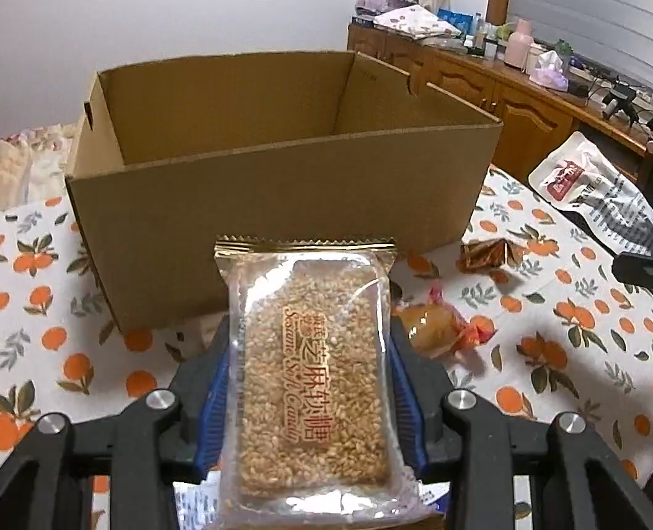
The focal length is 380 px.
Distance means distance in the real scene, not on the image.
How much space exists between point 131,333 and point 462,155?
26.7 cm

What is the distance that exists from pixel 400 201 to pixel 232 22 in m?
1.988

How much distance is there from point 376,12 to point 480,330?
2168 mm

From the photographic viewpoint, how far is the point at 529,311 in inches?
11.26

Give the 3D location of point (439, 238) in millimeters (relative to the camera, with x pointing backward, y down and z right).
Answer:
(-326, -22, 99)

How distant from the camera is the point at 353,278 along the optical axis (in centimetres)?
11.9

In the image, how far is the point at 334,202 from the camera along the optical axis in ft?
0.766

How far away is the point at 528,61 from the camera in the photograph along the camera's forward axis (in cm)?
134.6

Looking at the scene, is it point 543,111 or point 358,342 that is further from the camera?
point 543,111

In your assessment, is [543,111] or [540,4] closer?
[543,111]

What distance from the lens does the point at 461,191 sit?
29.4 cm

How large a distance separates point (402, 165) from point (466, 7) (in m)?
2.090

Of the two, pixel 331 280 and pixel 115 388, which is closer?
pixel 331 280

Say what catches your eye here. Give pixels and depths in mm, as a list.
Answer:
- open cardboard box (279, 165): 194 mm
- small brown wrapper (485, 255): 312 mm

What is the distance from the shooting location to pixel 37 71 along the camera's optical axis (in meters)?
1.323

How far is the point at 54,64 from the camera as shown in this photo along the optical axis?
135.7 centimetres

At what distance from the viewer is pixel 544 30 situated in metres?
1.385

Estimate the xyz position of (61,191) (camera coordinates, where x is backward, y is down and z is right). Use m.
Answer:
(-0.798, -0.173, -0.685)
